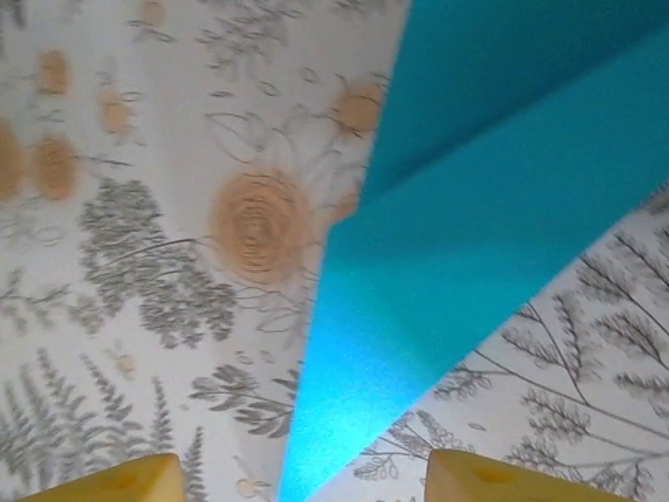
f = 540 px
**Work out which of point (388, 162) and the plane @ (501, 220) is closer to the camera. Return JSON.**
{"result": "plane @ (501, 220)"}

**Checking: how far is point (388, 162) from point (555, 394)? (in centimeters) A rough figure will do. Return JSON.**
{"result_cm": 8}

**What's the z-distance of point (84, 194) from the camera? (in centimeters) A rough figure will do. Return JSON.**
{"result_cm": 22}

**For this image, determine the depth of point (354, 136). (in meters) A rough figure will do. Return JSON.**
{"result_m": 0.17}

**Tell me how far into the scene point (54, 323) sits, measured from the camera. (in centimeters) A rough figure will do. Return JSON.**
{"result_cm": 24}

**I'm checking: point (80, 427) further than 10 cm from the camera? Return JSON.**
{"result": true}

